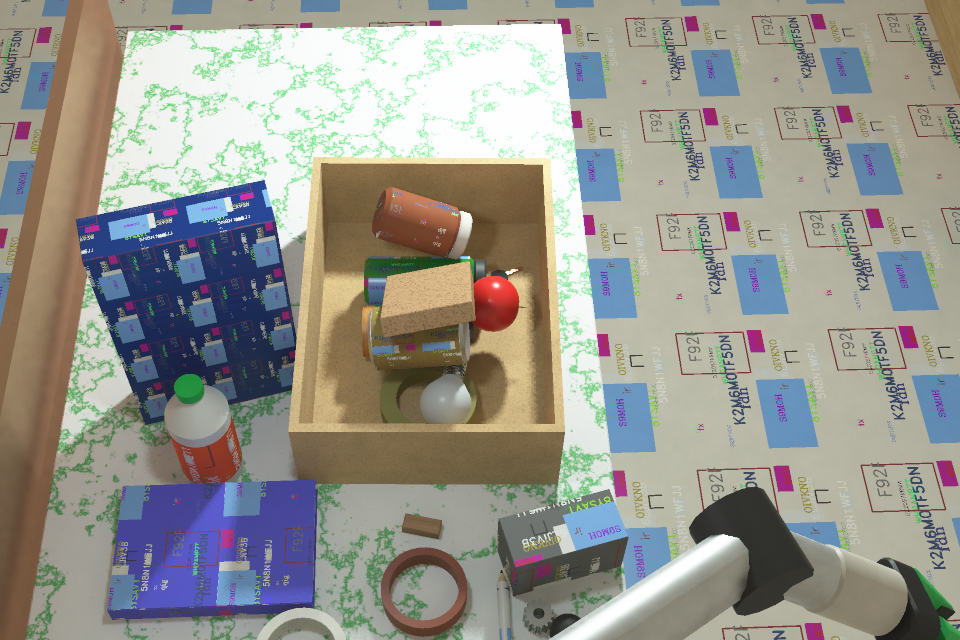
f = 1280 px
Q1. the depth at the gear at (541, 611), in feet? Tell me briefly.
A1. The depth of the gear at (541, 611) is 4.5 feet.

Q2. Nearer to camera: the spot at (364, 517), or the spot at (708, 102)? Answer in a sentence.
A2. The nearer to the camera, of the spot at (364, 517) and the spot at (708, 102), is the spot at (364, 517).

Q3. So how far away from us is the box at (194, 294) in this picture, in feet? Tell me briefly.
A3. The box at (194, 294) sits 4.5 feet from the camera.

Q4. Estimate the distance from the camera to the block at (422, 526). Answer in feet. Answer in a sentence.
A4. The distance between the camera and the block at (422, 526) comes out to 4.7 feet.

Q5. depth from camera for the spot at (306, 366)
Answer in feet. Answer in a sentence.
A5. The z-distance from the camera to the spot at (306, 366) is 4.8 feet.

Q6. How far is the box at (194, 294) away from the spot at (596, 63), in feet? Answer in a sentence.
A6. The real-world distance between the box at (194, 294) and the spot at (596, 63) is approximately 6.4 feet.

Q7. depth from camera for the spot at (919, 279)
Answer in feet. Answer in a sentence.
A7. Judging by eye, the spot at (919, 279) is 9.0 feet from the camera.

